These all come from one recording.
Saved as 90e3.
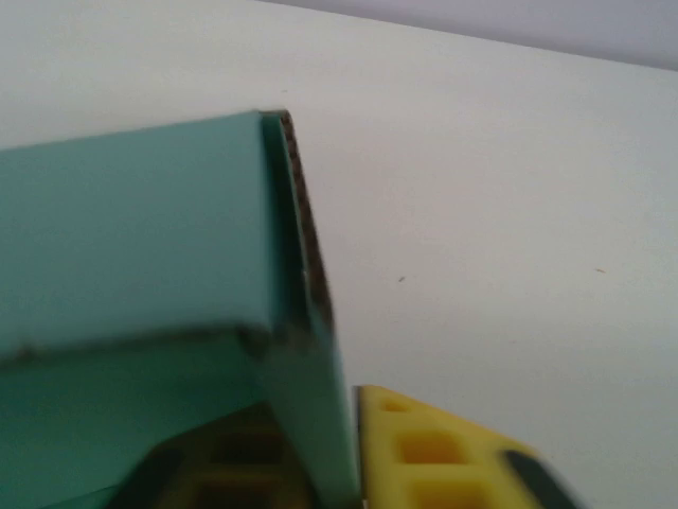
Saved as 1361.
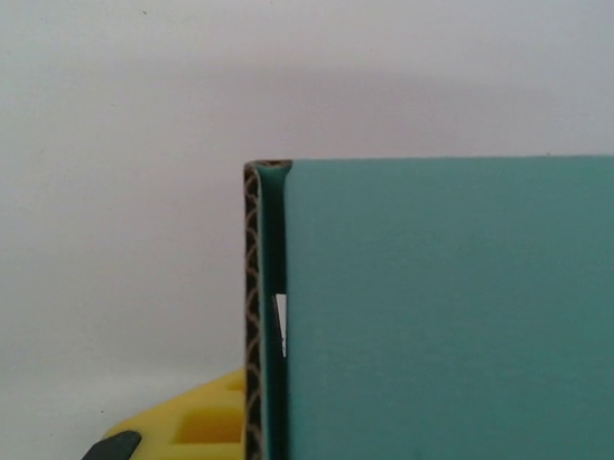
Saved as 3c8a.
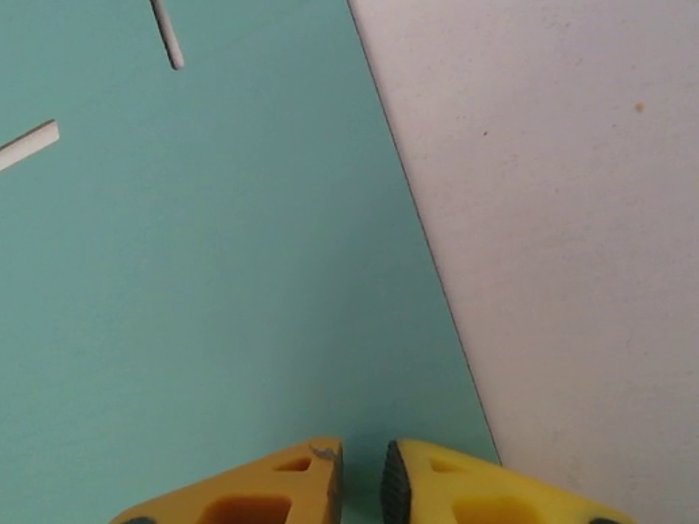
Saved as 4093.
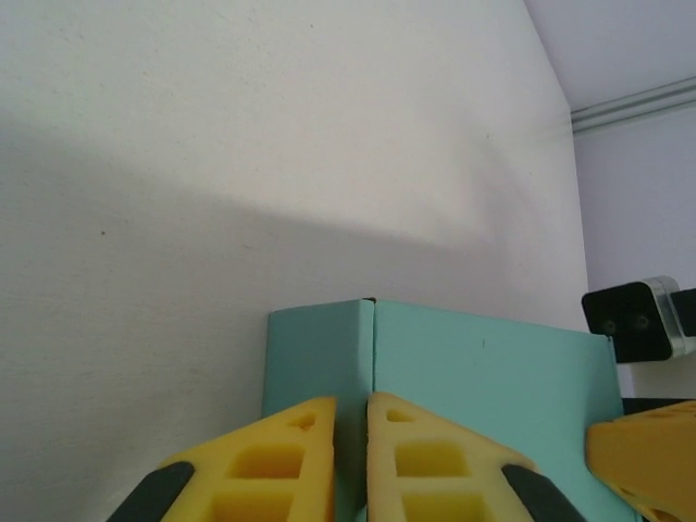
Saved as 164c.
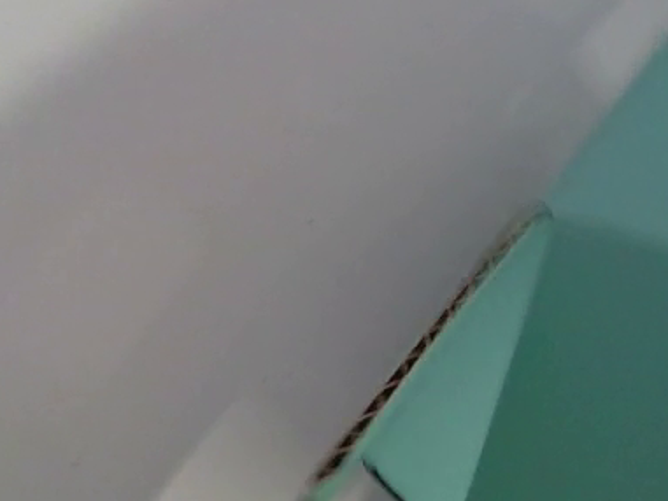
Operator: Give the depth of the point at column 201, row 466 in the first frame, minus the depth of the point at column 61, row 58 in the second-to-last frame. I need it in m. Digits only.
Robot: -0.026
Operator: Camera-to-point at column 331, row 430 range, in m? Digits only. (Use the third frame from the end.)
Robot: 0.093
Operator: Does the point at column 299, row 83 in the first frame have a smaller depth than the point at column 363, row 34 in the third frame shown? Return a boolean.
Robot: False
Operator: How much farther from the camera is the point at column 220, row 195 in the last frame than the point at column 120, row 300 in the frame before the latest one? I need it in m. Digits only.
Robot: 0.129
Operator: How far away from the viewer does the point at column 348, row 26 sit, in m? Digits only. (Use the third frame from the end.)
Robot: 0.092
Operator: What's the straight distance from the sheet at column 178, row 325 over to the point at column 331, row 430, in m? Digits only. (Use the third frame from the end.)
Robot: 0.037
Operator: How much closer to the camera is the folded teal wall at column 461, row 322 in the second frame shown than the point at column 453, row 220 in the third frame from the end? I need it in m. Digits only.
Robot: 0.029
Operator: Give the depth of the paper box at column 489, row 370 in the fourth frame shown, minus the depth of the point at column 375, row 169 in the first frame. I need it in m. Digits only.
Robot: -0.133
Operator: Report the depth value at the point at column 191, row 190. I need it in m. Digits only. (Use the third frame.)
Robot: 0.104
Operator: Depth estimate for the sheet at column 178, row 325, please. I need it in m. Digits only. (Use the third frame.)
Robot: 0.105
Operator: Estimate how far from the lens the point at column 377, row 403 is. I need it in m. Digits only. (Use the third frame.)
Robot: 0.090
